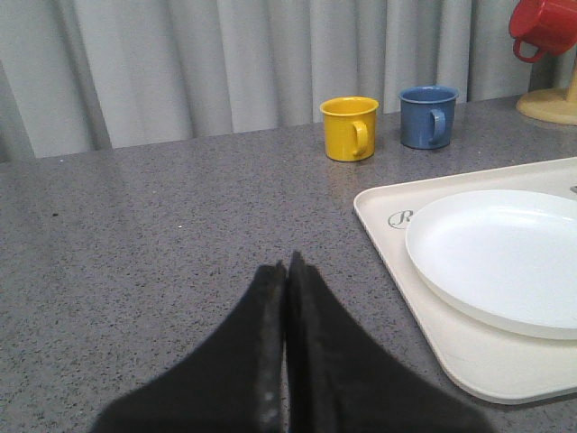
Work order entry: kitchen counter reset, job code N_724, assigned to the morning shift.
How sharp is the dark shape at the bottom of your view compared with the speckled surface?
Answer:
The dark shape is blurry, while the speckled surface looks fairly sharp.
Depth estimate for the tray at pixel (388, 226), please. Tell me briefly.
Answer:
Approximately 44.3 centimeters.
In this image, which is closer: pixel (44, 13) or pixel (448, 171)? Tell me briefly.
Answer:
Pixel (448, 171) is closest.
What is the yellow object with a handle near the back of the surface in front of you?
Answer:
It is a yellow mug.
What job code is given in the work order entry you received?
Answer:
N_724
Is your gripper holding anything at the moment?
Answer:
No, nothing can be seen held in the gripper.
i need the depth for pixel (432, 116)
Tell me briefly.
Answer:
57.9 centimeters or so.
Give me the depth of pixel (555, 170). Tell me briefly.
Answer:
50.9 centimeters.
